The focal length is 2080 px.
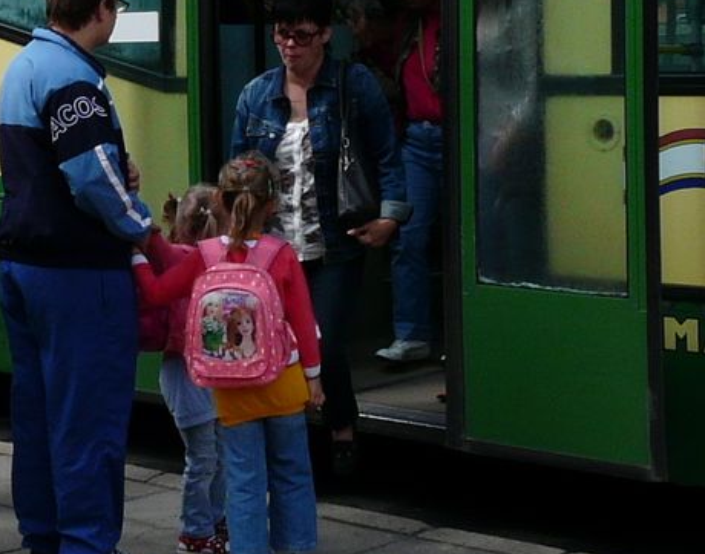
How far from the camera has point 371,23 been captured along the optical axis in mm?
9001

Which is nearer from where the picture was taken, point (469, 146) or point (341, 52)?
point (469, 146)

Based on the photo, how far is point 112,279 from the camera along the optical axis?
655 centimetres

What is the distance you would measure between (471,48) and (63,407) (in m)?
1.77

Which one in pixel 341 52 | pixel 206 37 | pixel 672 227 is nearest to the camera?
pixel 672 227

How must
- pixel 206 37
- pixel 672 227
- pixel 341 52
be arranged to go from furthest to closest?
1. pixel 341 52
2. pixel 206 37
3. pixel 672 227

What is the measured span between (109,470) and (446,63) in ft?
5.74

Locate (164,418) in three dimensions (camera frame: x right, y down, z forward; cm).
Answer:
(-88, 67, 996)

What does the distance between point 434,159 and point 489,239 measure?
192 cm

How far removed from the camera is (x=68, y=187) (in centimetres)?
642

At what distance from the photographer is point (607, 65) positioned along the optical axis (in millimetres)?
6470

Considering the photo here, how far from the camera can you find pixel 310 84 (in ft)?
24.3

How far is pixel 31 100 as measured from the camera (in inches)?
252

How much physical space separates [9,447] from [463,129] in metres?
3.20

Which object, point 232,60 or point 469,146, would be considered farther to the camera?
point 232,60

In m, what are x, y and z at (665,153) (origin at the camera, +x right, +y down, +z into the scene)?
(0.97, -0.38, 6.40)

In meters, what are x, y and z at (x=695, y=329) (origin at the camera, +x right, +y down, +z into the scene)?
(1.05, 0.16, 6.34)

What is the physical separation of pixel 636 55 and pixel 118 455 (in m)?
2.04

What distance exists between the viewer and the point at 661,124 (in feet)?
21.0

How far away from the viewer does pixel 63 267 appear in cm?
649

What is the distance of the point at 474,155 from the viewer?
6965 mm

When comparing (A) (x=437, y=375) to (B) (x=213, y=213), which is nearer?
(B) (x=213, y=213)

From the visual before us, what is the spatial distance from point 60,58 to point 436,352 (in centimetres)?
287
